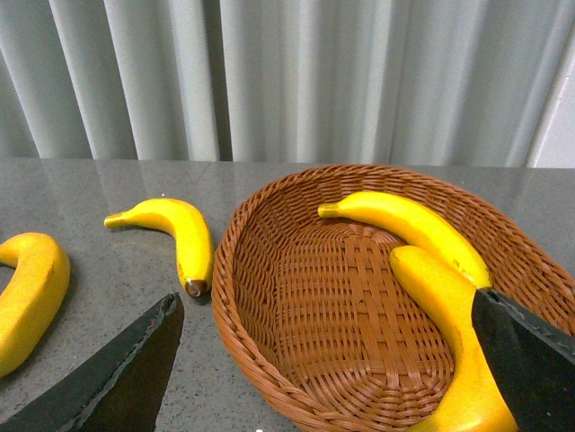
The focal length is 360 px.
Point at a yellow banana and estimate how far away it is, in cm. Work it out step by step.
Position in the image: (406, 218)
Opposite edges: (344, 198), (483, 261)
Apparent size = sqrt((483 - 344)^2 + (261 - 198)^2) = 153 px
True size ≈ 15.8 cm
Depth = focal length * true size / apparent size = 360 * 15.8 / 153 = 37.2 cm
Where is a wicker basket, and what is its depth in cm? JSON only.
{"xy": [340, 351], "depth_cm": 26.4}
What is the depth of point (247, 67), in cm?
57.3
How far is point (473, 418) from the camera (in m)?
0.180
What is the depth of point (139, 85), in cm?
59.2
